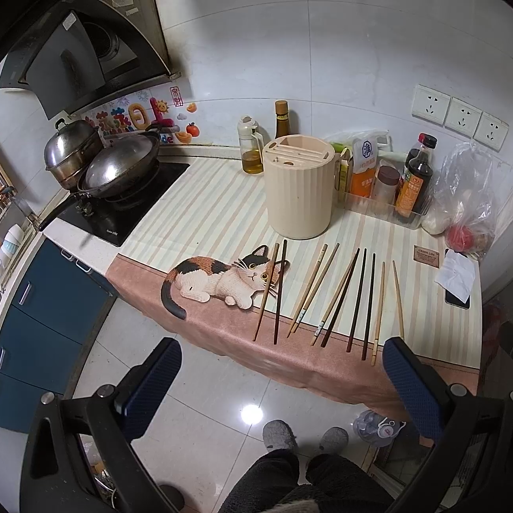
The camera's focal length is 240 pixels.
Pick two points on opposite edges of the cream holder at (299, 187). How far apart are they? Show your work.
True size ≈ 14.8 cm
Edge pixels: (264, 187), (334, 187)
Apparent size = 334 − 264 = 70 px
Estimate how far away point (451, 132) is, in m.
0.428
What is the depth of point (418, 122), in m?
0.458
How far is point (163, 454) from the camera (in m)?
0.874
